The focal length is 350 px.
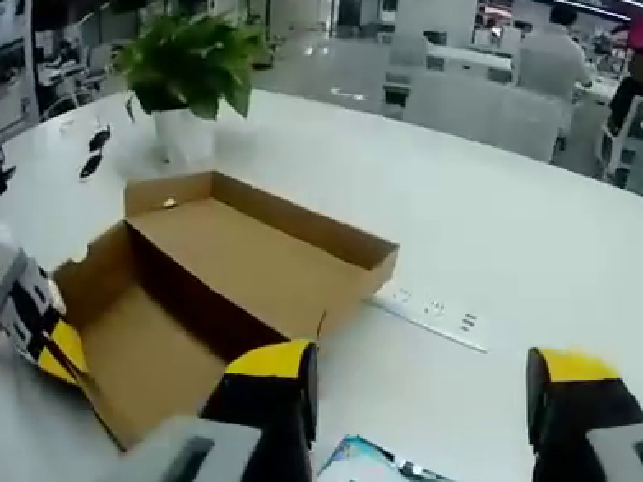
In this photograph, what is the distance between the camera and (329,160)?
72.9 centimetres

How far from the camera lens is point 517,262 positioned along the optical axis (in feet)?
1.47

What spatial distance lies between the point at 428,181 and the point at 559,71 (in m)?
2.14

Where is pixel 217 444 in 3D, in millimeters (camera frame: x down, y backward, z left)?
(44, -64, 25)

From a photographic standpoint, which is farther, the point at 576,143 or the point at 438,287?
the point at 576,143

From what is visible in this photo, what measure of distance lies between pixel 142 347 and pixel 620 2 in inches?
222.51

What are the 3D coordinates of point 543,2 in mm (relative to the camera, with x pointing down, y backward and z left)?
(-3268, -3176, -2874)

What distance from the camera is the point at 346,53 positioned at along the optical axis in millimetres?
1662

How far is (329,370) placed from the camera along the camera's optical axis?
339 mm

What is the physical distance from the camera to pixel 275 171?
68.5 cm

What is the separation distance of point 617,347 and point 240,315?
433mm

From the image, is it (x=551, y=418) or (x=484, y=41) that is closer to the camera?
(x=551, y=418)

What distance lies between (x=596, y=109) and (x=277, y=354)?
3185 millimetres

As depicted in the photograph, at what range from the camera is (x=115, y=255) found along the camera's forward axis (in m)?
0.39

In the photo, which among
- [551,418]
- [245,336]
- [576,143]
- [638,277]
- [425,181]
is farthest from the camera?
[576,143]

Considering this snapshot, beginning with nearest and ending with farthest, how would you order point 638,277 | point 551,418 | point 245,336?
point 551,418 < point 245,336 < point 638,277

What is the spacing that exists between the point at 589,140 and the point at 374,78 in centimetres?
210.7

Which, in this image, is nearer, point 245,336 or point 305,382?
point 305,382

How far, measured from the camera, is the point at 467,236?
0.51 m

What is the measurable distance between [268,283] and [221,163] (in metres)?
0.47

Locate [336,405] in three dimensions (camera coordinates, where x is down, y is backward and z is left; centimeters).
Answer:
(15.8, -30.8, -0.6)

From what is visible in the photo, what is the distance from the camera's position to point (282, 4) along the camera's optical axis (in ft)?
15.15

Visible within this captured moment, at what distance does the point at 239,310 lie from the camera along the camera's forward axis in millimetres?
292
